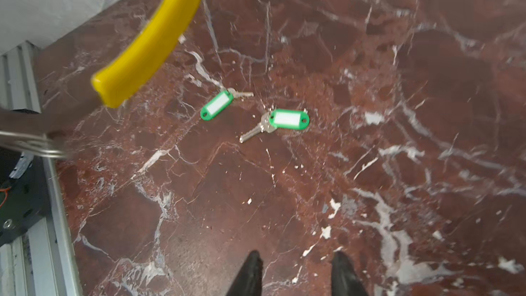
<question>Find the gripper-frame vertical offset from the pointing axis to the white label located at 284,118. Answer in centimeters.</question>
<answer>down: 3.6</answer>
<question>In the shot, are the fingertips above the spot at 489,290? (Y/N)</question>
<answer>Y.</answer>
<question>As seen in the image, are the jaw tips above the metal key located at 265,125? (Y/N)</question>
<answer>N.</answer>
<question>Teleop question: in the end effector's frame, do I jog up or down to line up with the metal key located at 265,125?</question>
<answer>down</answer>
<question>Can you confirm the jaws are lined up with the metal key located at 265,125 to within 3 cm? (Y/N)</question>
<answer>N.</answer>
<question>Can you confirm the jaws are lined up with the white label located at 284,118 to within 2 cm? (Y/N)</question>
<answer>N.</answer>
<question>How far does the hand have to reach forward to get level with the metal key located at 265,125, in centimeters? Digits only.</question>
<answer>19.8</answer>
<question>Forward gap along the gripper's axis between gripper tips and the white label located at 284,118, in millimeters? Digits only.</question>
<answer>197</answer>
